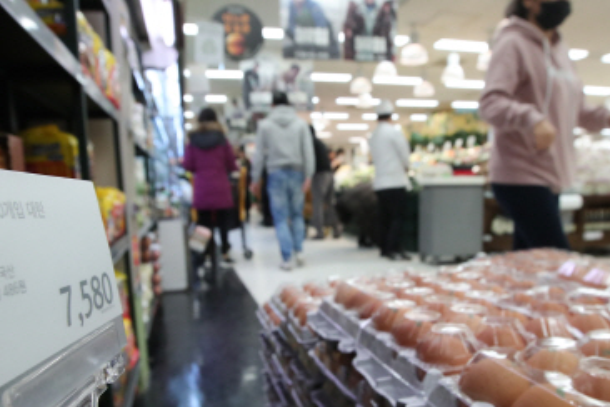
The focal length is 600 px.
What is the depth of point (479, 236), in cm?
598.8
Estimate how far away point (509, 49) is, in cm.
232.8
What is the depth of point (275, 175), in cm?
546.7
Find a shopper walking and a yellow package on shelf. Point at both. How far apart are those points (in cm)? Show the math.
Shopper walking: pixel (537, 104), depth ≈ 243.0 cm
Yellow package on shelf: pixel (52, 152), depth ≈ 172.5 cm
Gap across the image ≈ 161.0 cm
Depth gap = 243.0 - 172.5 = 70.5 cm
Distance = √(gap across the image² + depth gap²) = √(161.0² + 70.5²) = 175.8 cm
